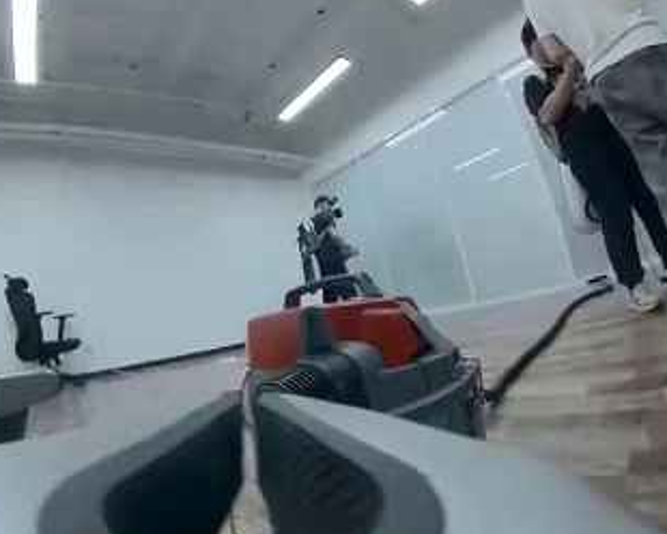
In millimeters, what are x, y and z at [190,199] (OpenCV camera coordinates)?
(-2047, -989, 4322)

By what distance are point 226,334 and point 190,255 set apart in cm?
123.3

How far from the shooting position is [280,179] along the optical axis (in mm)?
5586

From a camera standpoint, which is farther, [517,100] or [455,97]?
[455,97]

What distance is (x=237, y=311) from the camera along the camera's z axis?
14.752ft

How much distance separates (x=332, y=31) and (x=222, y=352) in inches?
177.17

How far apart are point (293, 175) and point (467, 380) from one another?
18.988 ft

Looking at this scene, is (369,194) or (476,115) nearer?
(476,115)

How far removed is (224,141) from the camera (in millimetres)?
4767

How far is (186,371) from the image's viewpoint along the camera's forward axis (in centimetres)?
295.5

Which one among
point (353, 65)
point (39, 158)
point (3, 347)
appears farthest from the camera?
point (353, 65)

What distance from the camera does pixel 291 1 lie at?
126.12 inches

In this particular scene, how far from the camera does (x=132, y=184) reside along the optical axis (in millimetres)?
3751

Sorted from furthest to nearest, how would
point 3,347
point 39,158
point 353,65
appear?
point 353,65
point 39,158
point 3,347

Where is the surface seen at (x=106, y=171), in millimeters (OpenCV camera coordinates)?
(-2979, -1285, 3519)

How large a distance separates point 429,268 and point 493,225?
99.7 cm

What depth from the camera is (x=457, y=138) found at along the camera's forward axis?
154.08 inches

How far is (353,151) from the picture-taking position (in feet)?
16.39

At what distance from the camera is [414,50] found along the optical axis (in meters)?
4.05

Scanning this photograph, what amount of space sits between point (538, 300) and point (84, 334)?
4864 millimetres

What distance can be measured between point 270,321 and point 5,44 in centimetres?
457.2

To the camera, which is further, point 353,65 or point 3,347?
point 353,65

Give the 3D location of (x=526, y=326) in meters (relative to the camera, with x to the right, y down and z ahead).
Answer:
(1.301, 0.398, 2.139)
